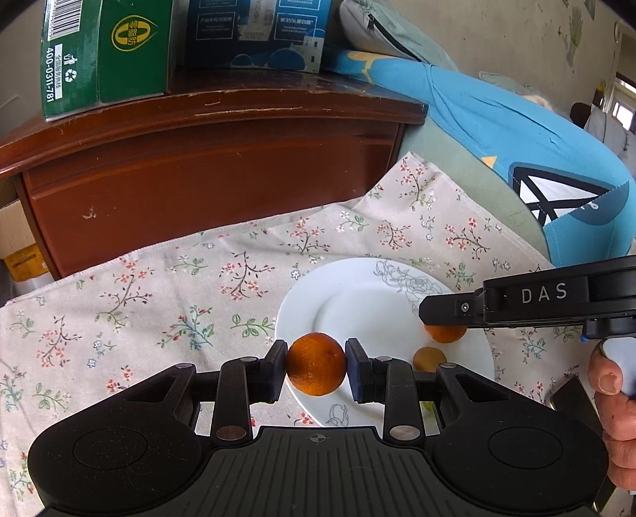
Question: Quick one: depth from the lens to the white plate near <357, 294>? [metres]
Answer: 0.290 m or so.

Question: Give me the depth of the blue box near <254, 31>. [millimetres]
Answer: 349 mm, roughly.

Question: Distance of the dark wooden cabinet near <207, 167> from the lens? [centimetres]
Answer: Close to 26.0 cm.

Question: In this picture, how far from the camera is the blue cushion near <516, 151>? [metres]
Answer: Close to 0.246 m.

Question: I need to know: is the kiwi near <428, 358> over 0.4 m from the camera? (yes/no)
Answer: no

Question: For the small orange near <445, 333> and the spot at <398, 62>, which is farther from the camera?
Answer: The spot at <398, 62>.

